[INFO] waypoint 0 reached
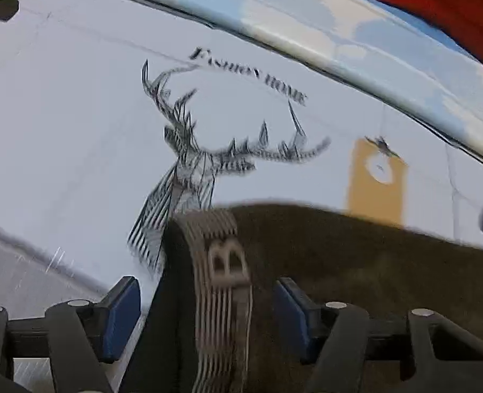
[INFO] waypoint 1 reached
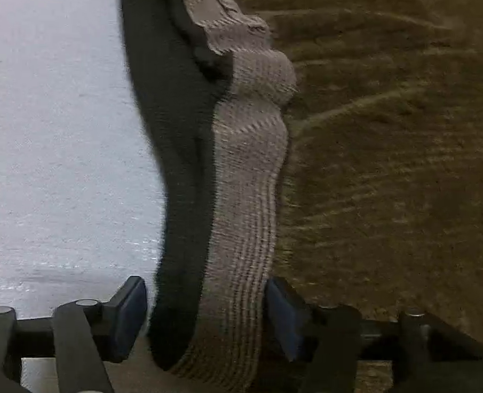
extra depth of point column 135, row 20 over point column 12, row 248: 0.033 m
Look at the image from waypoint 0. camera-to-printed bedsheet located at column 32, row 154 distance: 0.273 m
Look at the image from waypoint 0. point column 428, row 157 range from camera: 0.407 m
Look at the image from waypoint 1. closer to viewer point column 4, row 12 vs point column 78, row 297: Point column 78, row 297
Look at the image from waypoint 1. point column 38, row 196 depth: 0.183 m
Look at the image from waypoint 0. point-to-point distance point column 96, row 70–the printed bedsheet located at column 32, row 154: 0.112 m
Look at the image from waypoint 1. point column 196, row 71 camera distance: 0.193 m
